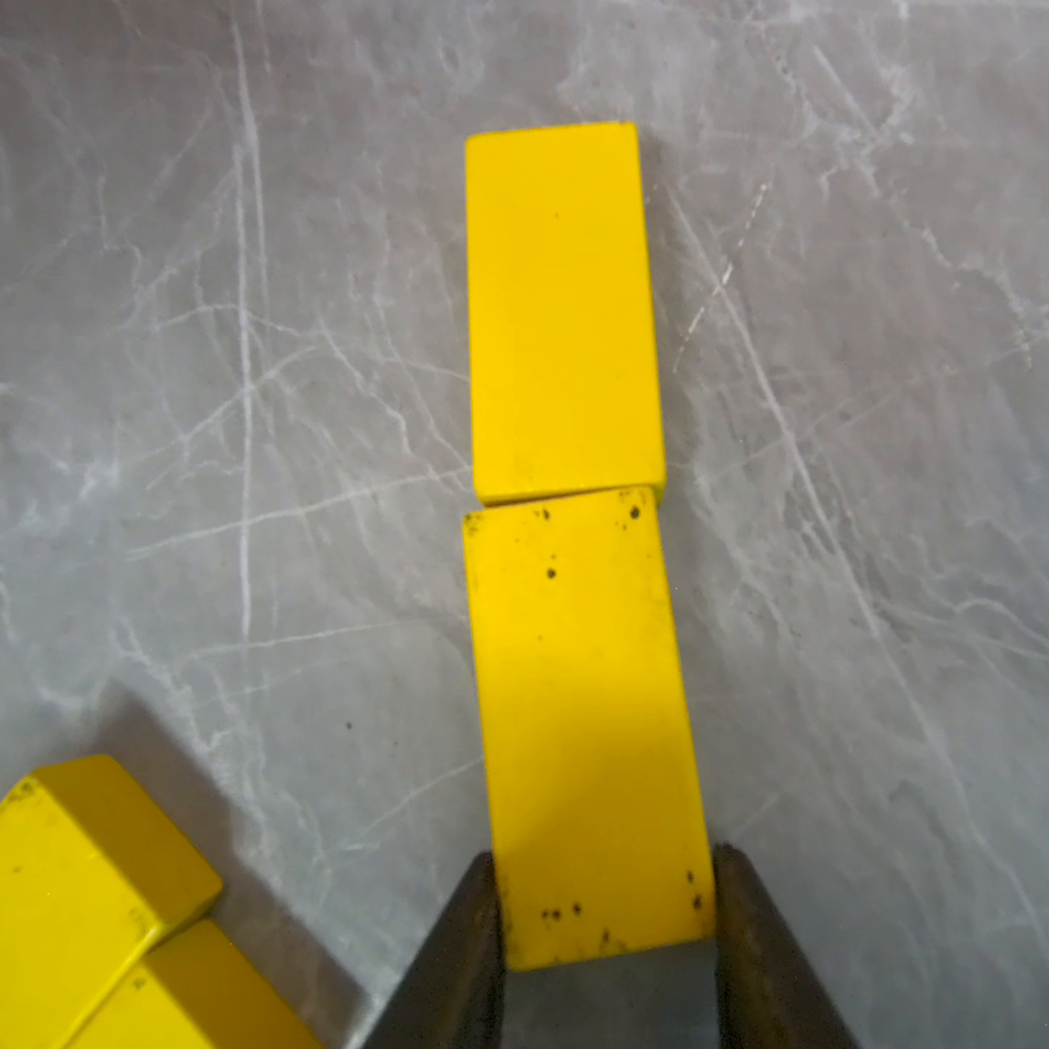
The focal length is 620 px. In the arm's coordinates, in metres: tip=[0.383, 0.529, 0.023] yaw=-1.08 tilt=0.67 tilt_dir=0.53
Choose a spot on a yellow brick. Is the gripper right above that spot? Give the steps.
Yellow brick: pixel (583, 724)
Where the gripper would land: (616, 887)
Gap right in the picture ≈ -0.005 m
Gap up in the picture ≈ 0.023 m
Picture right, in the arm's axes = (cos(yaw), sin(yaw)) = (cos(-1.08), sin(-1.08)) = (0.471, -0.882)
Picture up, in the arm's axes = (-sin(yaw), cos(yaw)) = (0.882, 0.471)
Move = gap right × picture right + gap up × picture up = -0.005 × (0.471, -0.882) + 0.023 × (0.882, 0.471) = (0.018, 0.015) m
Goal = tip + move = (0.383, 0.529) + (0.018, 0.015) = (0.401, 0.544) m
Distance to move = √(0.018² + 0.015²) = 0.023 m
Lined up (within 0.02 m)? 0.023 ≥ 0.02, so no
